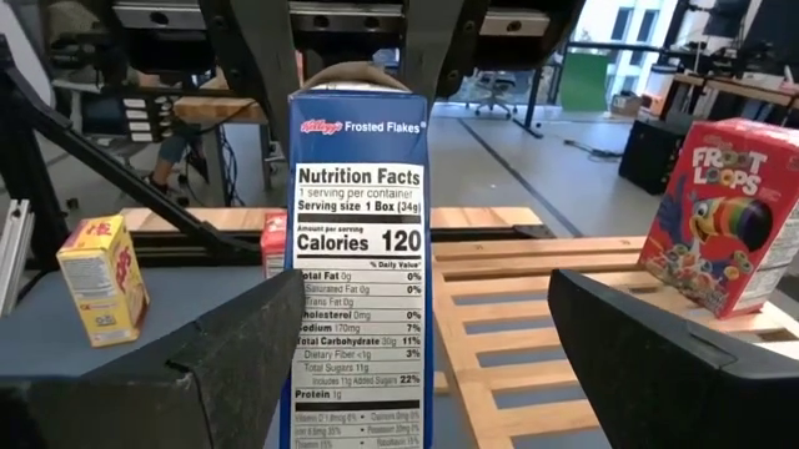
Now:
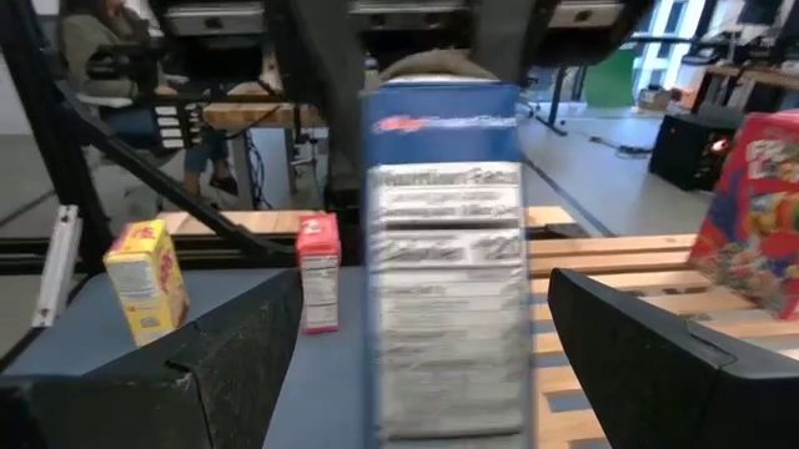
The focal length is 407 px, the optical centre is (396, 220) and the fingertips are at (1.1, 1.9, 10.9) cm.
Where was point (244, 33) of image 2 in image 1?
[188, 28]
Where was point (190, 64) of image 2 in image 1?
[137, 56]
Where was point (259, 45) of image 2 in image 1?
[208, 40]
